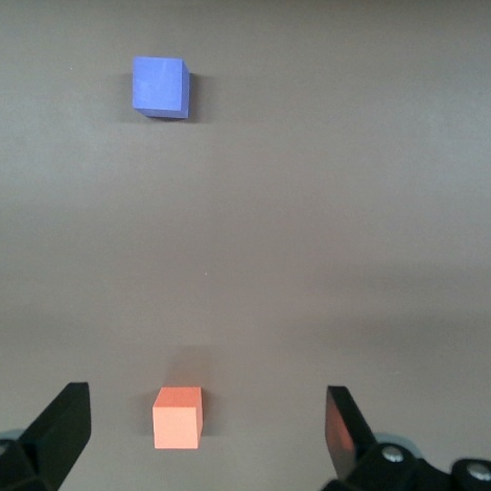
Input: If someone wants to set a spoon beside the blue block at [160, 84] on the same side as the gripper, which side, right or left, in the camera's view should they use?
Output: Right.
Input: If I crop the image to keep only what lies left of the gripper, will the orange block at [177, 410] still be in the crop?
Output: Yes.
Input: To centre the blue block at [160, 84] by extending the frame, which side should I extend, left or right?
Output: Left.
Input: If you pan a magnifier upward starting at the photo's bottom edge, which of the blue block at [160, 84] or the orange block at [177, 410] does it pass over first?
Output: The orange block.
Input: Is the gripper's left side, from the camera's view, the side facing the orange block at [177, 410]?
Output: Yes.
